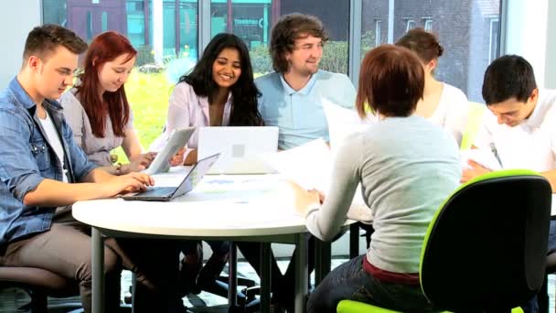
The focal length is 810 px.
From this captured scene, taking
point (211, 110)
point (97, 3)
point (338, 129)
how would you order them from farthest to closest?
point (97, 3)
point (211, 110)
point (338, 129)

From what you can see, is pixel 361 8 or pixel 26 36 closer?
pixel 26 36

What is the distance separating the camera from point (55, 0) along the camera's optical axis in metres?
4.52

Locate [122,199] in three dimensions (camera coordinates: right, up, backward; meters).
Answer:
(-0.53, -0.14, -2.77)

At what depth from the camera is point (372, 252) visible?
7.08ft

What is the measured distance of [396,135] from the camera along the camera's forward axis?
2.09 m

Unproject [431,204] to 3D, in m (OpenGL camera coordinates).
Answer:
(0.39, -0.12, -2.09)

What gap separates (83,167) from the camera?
124 inches

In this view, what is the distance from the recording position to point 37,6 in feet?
13.7

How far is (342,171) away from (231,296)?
5.69ft

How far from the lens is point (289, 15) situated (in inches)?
155

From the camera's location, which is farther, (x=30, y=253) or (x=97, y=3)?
(x=97, y=3)

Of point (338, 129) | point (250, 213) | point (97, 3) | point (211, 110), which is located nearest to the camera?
point (250, 213)

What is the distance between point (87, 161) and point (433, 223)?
5.53 feet

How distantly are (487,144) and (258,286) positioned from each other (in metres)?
1.33

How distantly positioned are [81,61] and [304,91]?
1023 mm

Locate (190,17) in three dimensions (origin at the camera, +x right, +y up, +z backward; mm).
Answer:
(-517, 820, -4812)

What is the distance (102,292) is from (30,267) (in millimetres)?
265

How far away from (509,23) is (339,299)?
3629 millimetres

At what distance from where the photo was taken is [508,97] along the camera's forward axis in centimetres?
298

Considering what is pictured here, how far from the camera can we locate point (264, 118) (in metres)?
3.80

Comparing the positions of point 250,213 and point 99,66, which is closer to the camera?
point 250,213

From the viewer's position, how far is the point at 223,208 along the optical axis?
104 inches
